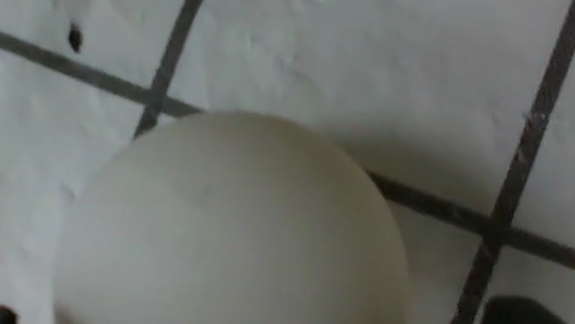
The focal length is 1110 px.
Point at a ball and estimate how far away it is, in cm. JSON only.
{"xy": [229, 271], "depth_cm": 10.9}
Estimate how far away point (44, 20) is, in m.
0.15
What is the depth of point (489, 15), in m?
0.14
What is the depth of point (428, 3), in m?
0.15
